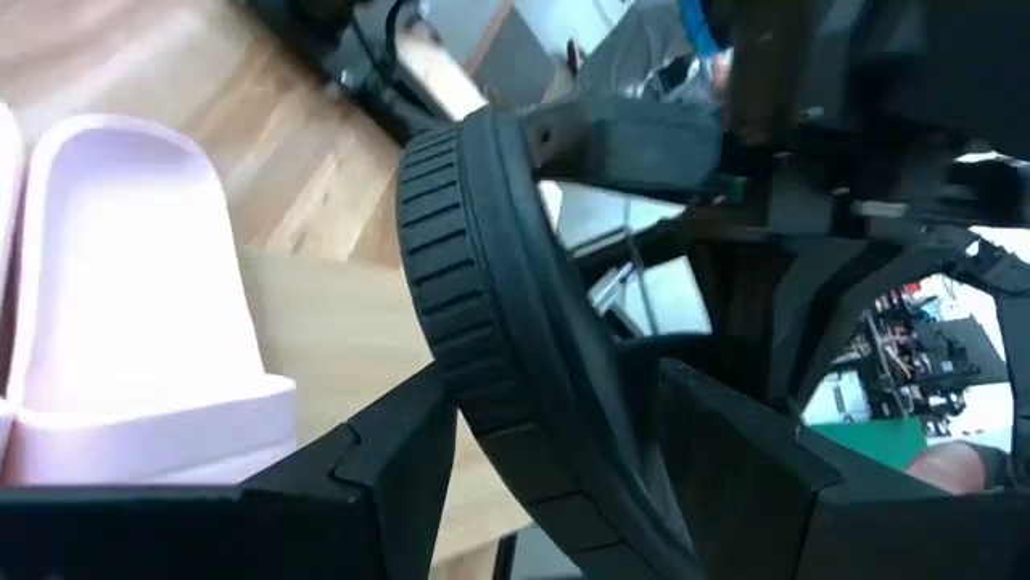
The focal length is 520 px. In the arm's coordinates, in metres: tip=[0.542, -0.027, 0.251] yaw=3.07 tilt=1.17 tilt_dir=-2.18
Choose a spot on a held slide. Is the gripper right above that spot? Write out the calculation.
Held slide: pixel (482, 306)
Where the gripper would land: (132, 517)
Error right in the picture ≈ -0.028 m (measured in the arm's xy plane; from this camera angle, the point appears right of the landing spot)
Error up in the picture ≈ 0.005 m
Picture right, in the arm's axes = (cos(yaw), sin(yaw)) = (cos(3.07), sin(3.07)) = (-0.997, 0.072)
Picture up, in the arm's axes = (-sin(yaw), cos(yaw)) = (-0.072, -0.997)
Move = error right * picture right + error up * picture up = -0.028 * (-0.997, 0.072) + 0.005 * (-0.072, -0.997) = (0.028, -0.007) m
New position = tip + move = (0.542, -0.027) + (0.028, -0.007) = (0.570, -0.034) m
Distance to move = sqrt(0.028^2 + (-0.007)^2) = 0.029 m
Lined up (within 0.02 m)? 0.029 >= 0.02, so no
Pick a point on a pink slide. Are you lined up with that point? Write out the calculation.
Pink slide: pixel (131, 306)
Where the gripper would land: (132, 517)
Error right in the picture ≈ -0.047 m
Error up in the picture ≈ 0.070 m
Picture right, in the arm's axes = (cos(yaw), sin(yaw)) = (cos(3.07), sin(3.07)) = (-0.997, 0.072)
Picture up, in the arm's axes = (-sin(yaw), cos(yaw)) = (-0.072, -0.997)
Move = error right * picture right + error up * picture up = -0.047 * (-0.997, 0.072) + 0.070 * (-0.072, -0.997) = (0.042, -0.073) m
New position = tip + move = (0.542, -0.027) + (0.042, -0.073) = (0.584, -0.100) m
Distance to move = sqrt(0.042^2 + (-0.073)^2) = 0.084 m
Lined up (within 0.02 m)? 0.084 >= 0.02, so no
